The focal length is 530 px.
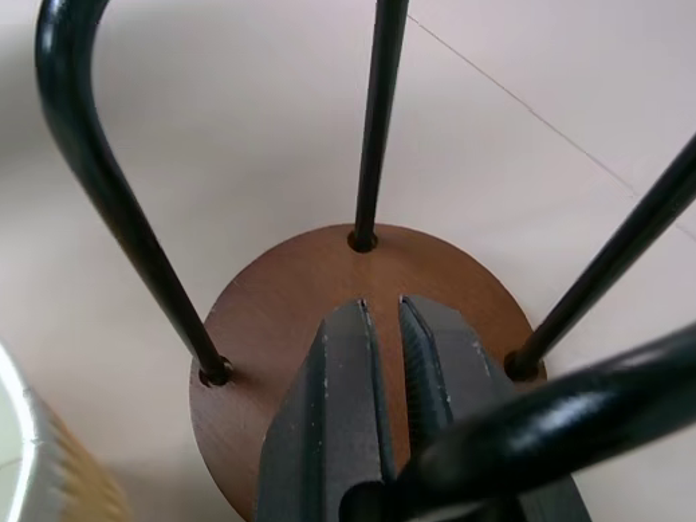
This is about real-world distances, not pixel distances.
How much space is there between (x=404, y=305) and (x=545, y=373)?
0.244 feet

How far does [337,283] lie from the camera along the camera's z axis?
0.158 m

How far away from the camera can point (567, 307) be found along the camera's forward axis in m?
0.119

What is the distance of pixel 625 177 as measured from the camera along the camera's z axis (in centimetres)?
21.5

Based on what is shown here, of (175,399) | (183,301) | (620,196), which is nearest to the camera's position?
(183,301)

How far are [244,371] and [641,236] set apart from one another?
0.100 metres

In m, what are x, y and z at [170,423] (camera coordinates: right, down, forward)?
(-0.049, 0.045, 0.146)

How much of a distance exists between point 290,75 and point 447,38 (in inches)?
3.08

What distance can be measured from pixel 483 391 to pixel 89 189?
59 mm

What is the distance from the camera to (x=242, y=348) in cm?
14.7

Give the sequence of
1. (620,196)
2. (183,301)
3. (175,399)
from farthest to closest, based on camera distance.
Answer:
(620,196)
(175,399)
(183,301)

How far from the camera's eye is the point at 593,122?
0.230 metres

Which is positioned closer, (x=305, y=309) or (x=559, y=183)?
(x=305, y=309)

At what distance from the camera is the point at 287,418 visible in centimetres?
6.8

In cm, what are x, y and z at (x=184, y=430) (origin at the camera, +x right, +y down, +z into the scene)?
(-4.5, 4.7, 14.5)

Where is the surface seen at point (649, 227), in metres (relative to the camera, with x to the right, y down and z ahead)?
(0.053, -0.006, 0.094)

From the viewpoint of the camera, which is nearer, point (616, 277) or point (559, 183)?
point (616, 277)

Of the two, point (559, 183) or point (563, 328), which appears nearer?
point (563, 328)

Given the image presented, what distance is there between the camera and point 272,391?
14.0 cm

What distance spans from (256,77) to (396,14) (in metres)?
0.143

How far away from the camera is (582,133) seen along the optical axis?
0.226m

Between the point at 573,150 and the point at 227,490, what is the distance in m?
0.183

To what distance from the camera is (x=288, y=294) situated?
156 mm
